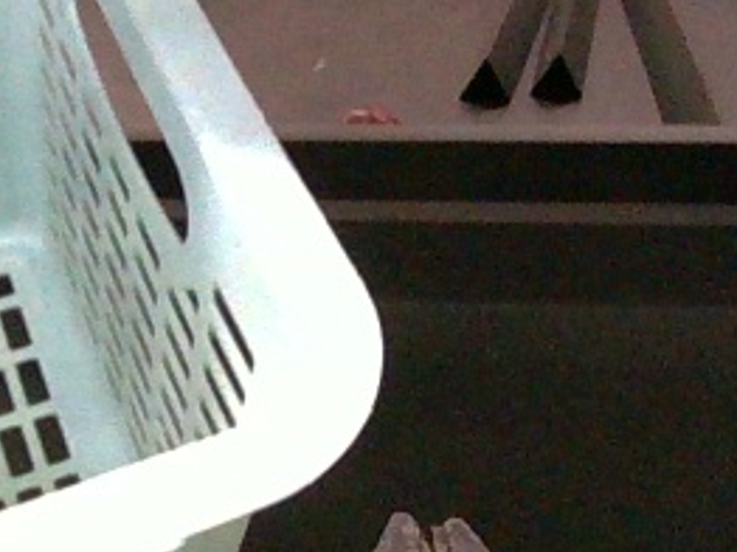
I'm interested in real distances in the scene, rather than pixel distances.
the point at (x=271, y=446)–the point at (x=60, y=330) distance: 264 millimetres
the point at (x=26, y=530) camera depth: 188 millimetres
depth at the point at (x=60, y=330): 444 millimetres
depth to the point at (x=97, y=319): 407 millimetres
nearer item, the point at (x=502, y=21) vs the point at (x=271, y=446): the point at (x=271, y=446)
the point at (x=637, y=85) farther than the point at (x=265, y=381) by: 858 millimetres
